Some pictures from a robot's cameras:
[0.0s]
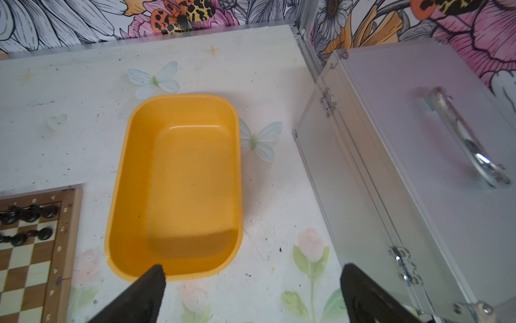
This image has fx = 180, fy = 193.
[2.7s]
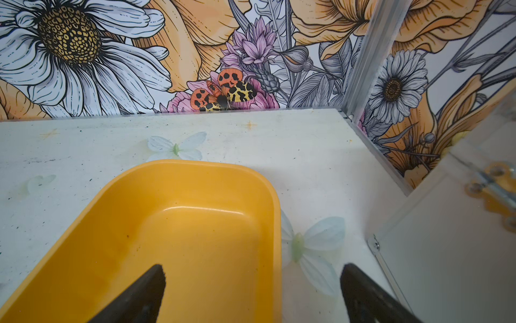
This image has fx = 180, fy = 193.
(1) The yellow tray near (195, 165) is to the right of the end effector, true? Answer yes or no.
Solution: No
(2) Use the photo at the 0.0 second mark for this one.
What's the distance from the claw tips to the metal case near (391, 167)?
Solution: 15.3 cm
